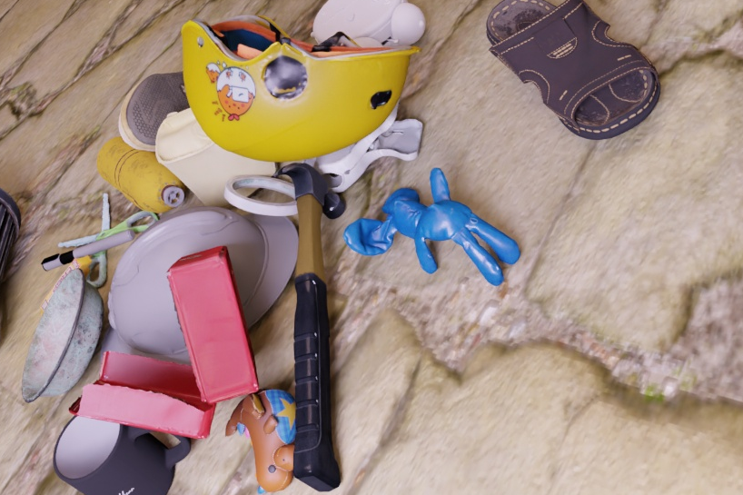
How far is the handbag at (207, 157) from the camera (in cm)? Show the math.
Edge pixels: (172, 113), (267, 175)
Real size across the line of sight ≈ 13.7 cm
Size in the image = sqrt((267 - 172)^2 + (175 - 113)^2) = 113 px
Focal length ≈ 830 px
Depth = focal length * real size / size in the image = 830 * 13.7 / 113 = 100.6 cm
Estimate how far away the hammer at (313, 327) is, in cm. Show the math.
Edge pixels: (313, 168), (325, 490)
Real size across the line of sight ≈ 30.4 cm
Size in the image = sqrt((325 - 313)^2 + (490 - 168)^2) = 322 px
Depth = focal length * real size / size in the image = 830 * 30.4 / 322 = 78.4 cm
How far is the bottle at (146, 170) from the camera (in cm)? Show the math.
Edge pixels: (103, 144), (177, 207)
Real size across the line of sight ≈ 12.7 cm
Size in the image = sqrt((177 - 103)^2 + (207 - 144)^2) = 97 px
Depth = focal length * real size / size in the image = 830 * 12.7 / 97 = 108.7 cm
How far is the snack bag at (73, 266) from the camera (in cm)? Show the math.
Edge pixels: (40, 306), (91, 260)
Real size across the line of sight ≈ 8.8 cm
Size in the image = sqrt((91 - 40)^2 + (306 - 260)^2) = 69 px
Depth = focal length * real size / size in the image = 830 * 8.8 / 69 = 105.9 cm
